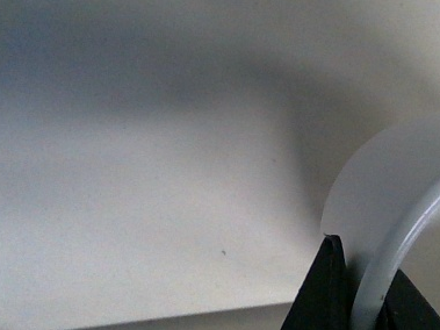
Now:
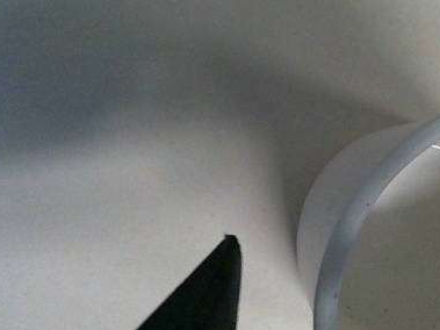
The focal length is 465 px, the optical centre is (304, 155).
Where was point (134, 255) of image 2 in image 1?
[159, 200]
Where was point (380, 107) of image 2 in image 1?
[384, 65]
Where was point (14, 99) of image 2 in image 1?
[50, 60]
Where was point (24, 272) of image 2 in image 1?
[62, 216]
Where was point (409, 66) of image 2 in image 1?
[412, 27]
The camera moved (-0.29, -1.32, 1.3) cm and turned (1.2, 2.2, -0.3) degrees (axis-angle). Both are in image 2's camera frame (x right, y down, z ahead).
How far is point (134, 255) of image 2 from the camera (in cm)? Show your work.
Same point in image 1: (159, 200)
Lens distortion: small
Without the rotation = (159, 200) rotated by (-1.2, -2.2, 0.3) degrees = (139, 210)
Shift in y = 210 - 255 = -45 px
Pixels from centre = 210 - 155 = 55 px
Depth = (focal length × move down - pixels from centre × move ahead) / shift = (465 × (-1.32) - 55 × 1.3) / (-45) = (-613.8 - 71.5) / (-45) = -685.3 / (-45) = 15.2 cm
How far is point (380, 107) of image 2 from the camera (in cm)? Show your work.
Same point in image 1: (384, 65)
Lens distortion: small
Without the rotation = (384, 65) rotated by (-1.2, -2.2, 0.3) degrees = (366, 76)
Shift in y = 76 - 107 = -31 px
Pixels from centre = 76 - 155 = -79 px
Depth = (focal length × move down - pixels from centre × move ahead) / shift = (465 × (-1.32) - (-79) × 1.3) / (-31) = (-613.8 - (-102.7)) / (-31) = -511.1 / (-31) = 16.5 cm
